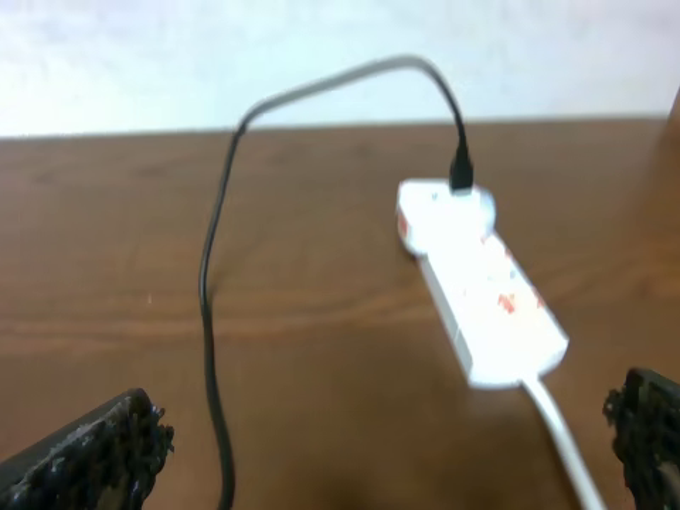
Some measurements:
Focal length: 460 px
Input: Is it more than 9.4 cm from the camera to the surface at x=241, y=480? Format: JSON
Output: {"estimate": true}
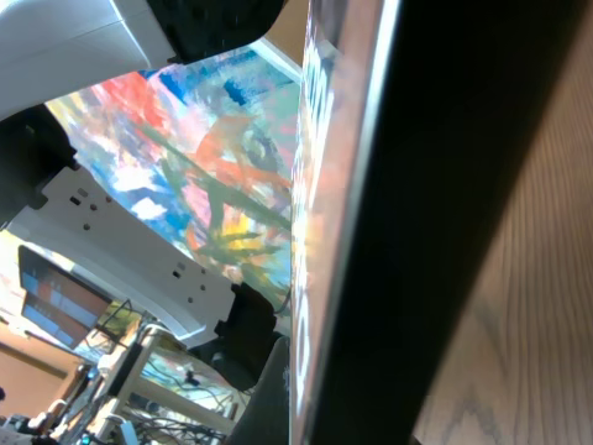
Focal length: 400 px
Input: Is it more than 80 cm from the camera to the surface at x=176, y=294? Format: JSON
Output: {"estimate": false}
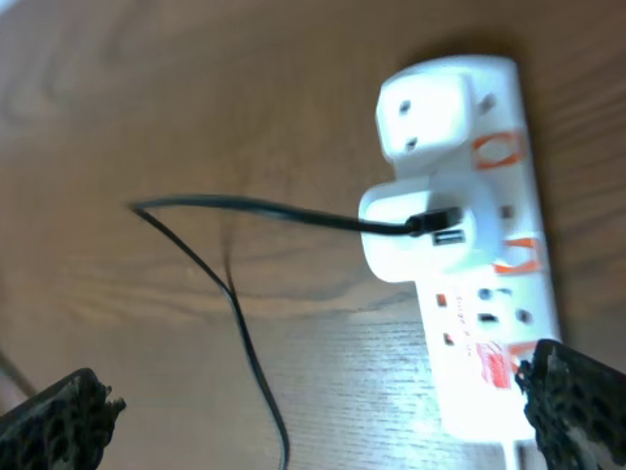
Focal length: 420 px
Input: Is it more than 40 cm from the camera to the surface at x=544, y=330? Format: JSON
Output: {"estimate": false}
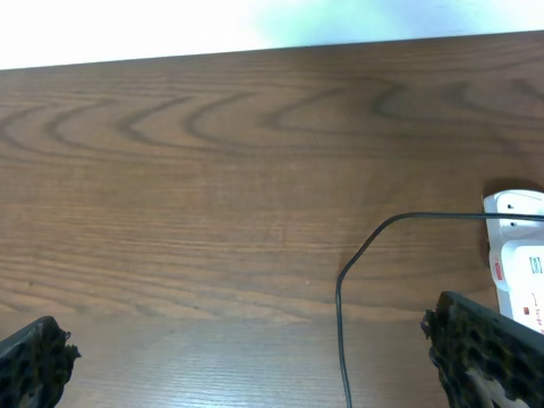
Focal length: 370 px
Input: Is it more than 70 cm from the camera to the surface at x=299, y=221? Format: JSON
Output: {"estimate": false}
